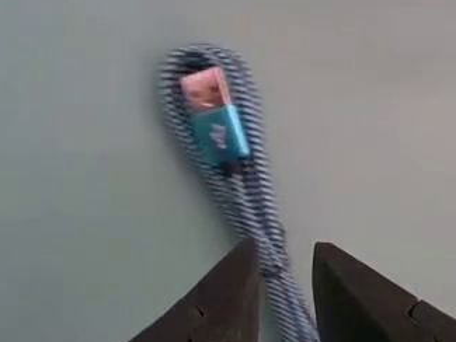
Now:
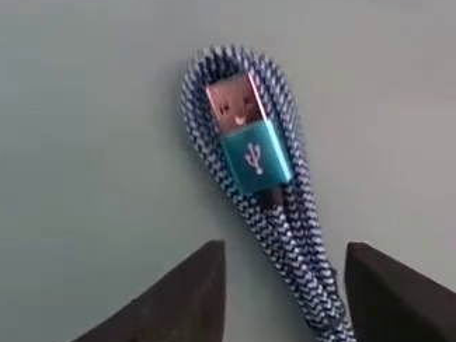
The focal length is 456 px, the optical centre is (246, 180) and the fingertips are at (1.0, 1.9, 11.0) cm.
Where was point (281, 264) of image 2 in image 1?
[237, 222]
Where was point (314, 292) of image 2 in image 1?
[264, 245]
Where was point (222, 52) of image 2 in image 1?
[194, 50]
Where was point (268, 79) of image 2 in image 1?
[233, 72]
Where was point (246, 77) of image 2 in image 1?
[213, 71]
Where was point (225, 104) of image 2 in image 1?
[195, 92]
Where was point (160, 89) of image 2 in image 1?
[141, 79]
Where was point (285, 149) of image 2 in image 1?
[244, 129]
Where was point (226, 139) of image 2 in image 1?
[196, 118]
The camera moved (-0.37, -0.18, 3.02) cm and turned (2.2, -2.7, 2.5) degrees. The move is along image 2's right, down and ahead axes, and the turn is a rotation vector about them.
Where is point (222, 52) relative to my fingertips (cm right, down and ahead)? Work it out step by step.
Same point in image 1: (194, 50)
Lens distortion: small
Without the rotation = (194, 50) rotated by (-2.2, 2.7, -2.5) degrees = (211, 71)
Parallax in y = 71 − 52 = 19 px
Pixels from centre = 71 − 180 = -109 px
Depth = (focal length × move down − pixels from centre × move ahead) ÷ parallax = (456 × (-0.18) − (-109) × 3.02) ÷ 19 = (-82.08 − (-329.18)) ÷ 19 = 247.1 ÷ 19 = 13.0 cm
Right of the camera = (x − centre x) × depth ÷ focal length = (222 − 246) × 13.0 ÷ 456 = -0.7 cm
Down from the camera = (y − centre y) × depth ÷ focal length = (52 − 180) × 13.0 ÷ 456 = -3.6 cm
From the fingertips = (right, down, depth) − fingertips = (-0.7, -3.6, 13.0) − (1.0, 1.9, 11.0) = (-1.7, -5.5, 2.0) cm
Would the fingertips close on that exact spot? no
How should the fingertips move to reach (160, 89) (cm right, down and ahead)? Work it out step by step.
Same point in image 1: (141, 79)
Lens distortion: small
Without the rotation = (141, 79) rotated by (-2.2, 2.7, -2.5) degrees = (160, 102)
Parallax in y = 102 − 89 = 13 px
Pixels from centre = 102 − 180 = -78 px
Depth = (focal length × move down − pixels from centre × move ahead) ÷ parallax = (456 × (-0.18) − (-78) × 3.02) ÷ 13 = (-82.08 − (-235.56)) ÷ 13 = 153.48 ÷ 13 = 11.8 cm
Right of the camera = (x − centre x) × depth ÷ focal length = (160 − 246) × 11.8 ÷ 456 = -2.2 cm
Down from the camera = (y − centre y) × depth ÷ focal length = (89 − 180) × 11.8 ÷ 456 = -2.4 cm
From the fingertips = (right, down, depth) − fingertips = (-2.2, -2.4, 11.8) − (1.0, 1.9, 11.0) = (-3.2, -4.3, 0.8) cm
Would the fingertips close on that exact spot? no
